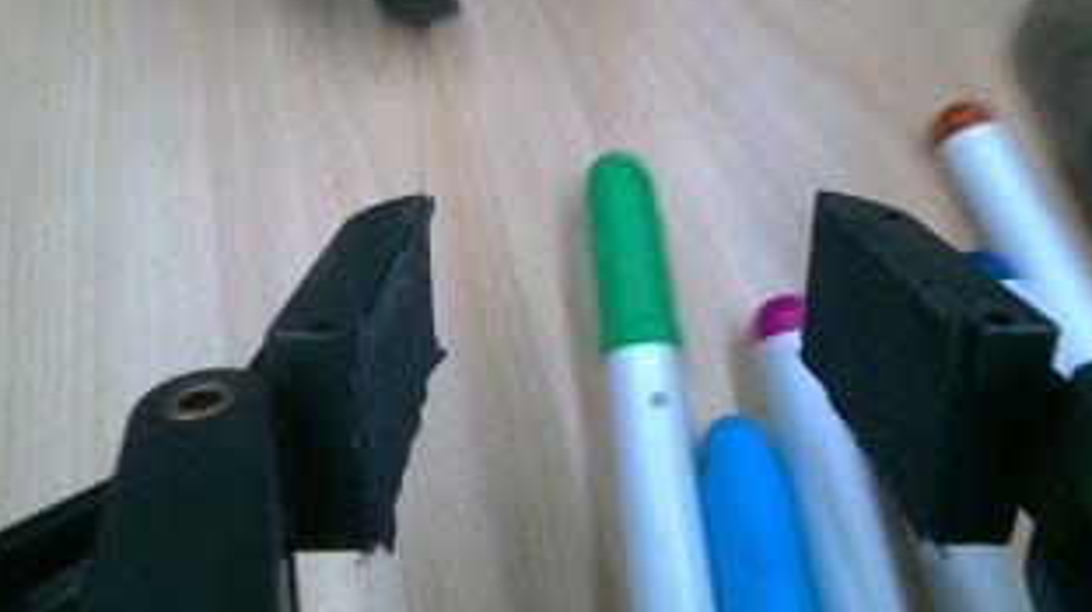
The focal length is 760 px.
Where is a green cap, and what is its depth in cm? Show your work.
Pixel: (635, 309)
Edges: (592, 254), (662, 248)
Apparent size = √((662 − 592)² + (254 − 248)²) = 70 px
Actual size ≈ 1.5 cm
Depth = focal length × actual size / apparent size = 760 × 1.5 / 70 = 16.3 cm
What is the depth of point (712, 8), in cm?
21.6
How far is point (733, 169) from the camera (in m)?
0.19
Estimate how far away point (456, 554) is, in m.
0.14
